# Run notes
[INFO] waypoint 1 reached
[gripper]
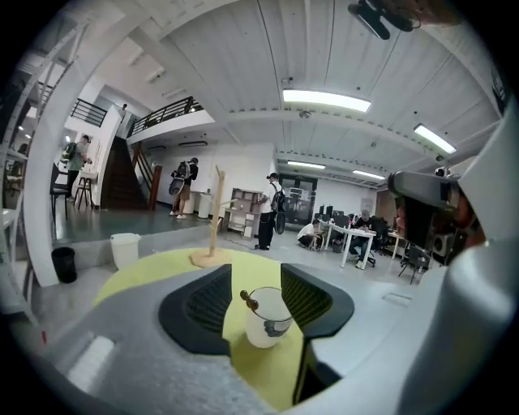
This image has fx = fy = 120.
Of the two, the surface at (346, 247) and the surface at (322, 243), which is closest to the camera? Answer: the surface at (346, 247)
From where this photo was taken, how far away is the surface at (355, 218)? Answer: around 3.48 m
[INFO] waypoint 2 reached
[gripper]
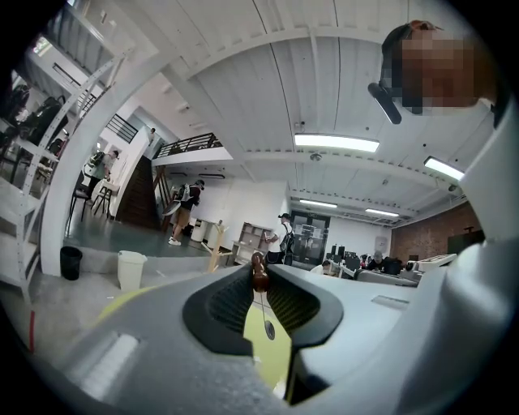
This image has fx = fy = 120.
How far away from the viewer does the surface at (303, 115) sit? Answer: around 1.67 m
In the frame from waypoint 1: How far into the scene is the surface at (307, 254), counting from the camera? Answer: around 2.69 m
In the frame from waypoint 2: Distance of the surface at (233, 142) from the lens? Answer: around 2.63 m
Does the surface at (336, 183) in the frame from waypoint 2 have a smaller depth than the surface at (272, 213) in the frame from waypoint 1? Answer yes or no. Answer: no
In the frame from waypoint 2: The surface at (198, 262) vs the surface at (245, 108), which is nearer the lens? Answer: the surface at (245, 108)
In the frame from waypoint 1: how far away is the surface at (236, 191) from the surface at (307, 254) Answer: around 2.62 m
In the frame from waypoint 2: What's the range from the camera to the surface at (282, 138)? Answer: around 2.30 m
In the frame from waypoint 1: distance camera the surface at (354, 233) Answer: around 2.01 m
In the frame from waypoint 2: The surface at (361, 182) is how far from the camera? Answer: around 2.75 m
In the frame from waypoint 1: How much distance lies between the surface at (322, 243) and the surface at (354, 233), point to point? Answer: around 1.22 m
